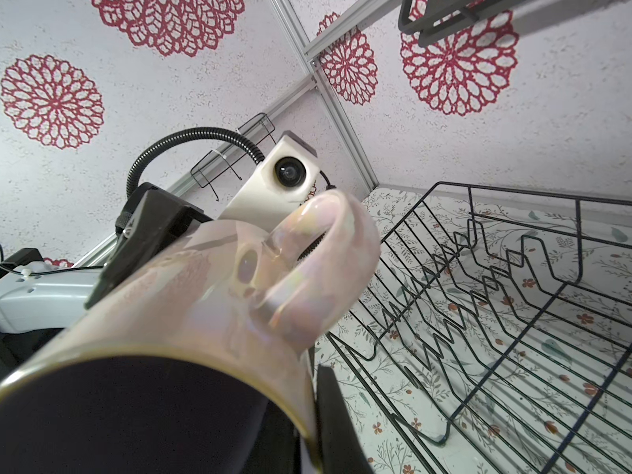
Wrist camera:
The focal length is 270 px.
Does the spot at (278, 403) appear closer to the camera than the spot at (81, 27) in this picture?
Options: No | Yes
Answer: Yes
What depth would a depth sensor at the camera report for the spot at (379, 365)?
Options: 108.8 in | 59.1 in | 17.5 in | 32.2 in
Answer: 17.5 in
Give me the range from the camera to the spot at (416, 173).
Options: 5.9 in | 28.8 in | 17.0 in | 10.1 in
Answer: 28.8 in
